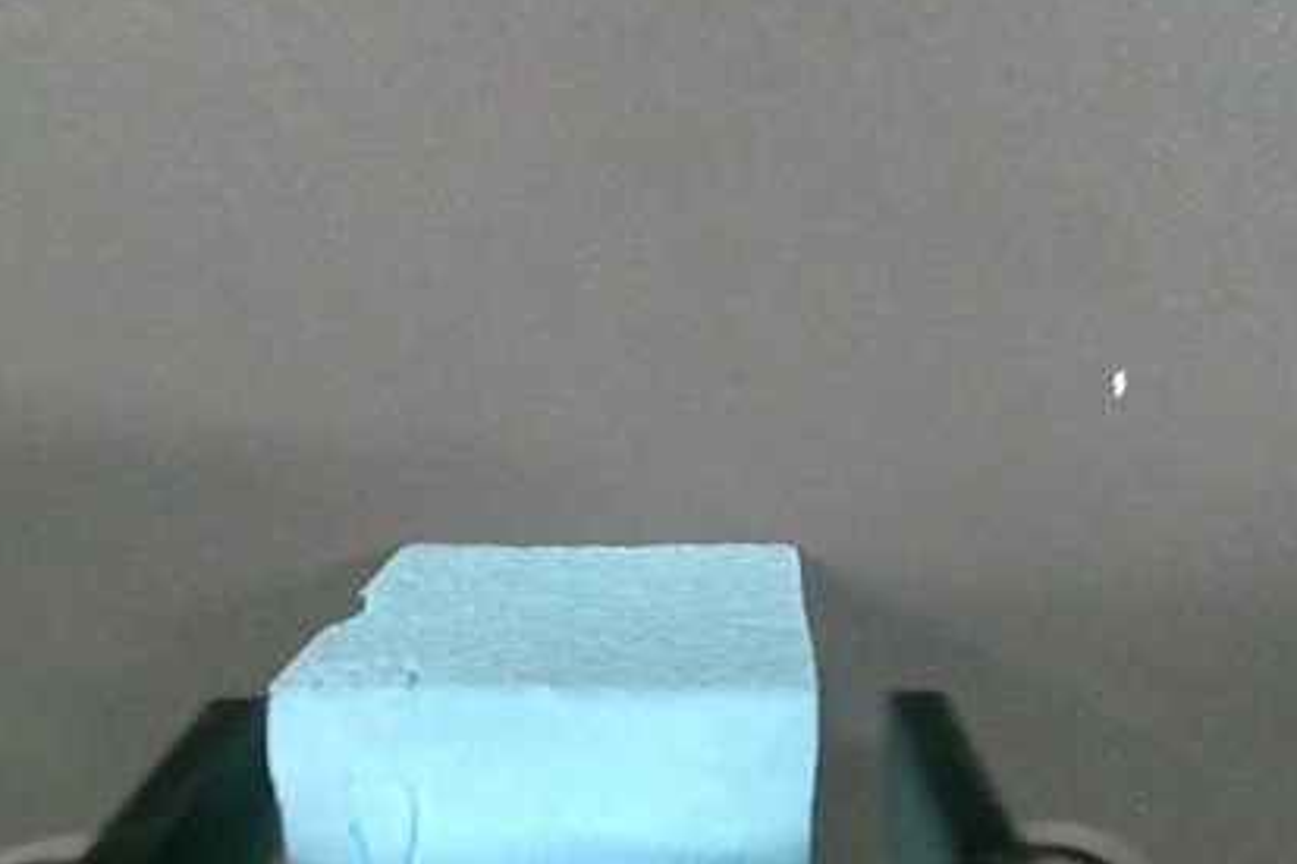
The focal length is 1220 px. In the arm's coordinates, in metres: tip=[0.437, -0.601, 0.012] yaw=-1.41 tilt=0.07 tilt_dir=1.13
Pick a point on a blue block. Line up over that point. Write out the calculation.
Blue block: at (551, 818)
Going straight down, the gripper lands at: (583, 788)
Gap right in the picture ≈ 0.001 m
Gap up in the picture ≈ 0.012 m, ignoring height (the point only appears below the landing spot because of the viewpoint)
Picture right, in the arm's axes = (cos(yaw), sin(yaw)) = (cos(-1.41), sin(-1.41)) = (0.160, -0.987)
Picture up, in the arm's axes = (-sin(yaw), cos(yaw)) = (0.987, 0.160)
Move = gap right × picture right + gap up × picture up = 0.001 × (0.160, -0.987) + 0.012 × (0.987, 0.160) = (0.012, 0.001) m
Goal = tip + move = (0.437, -0.601) + (0.012, 0.001) = (0.449, -0.600) m
Length of the move = √(0.012² + 0.001²) = 0.012 m
Lined up before moving (within 0.02 m)? 0.012 < 0.02, so yes
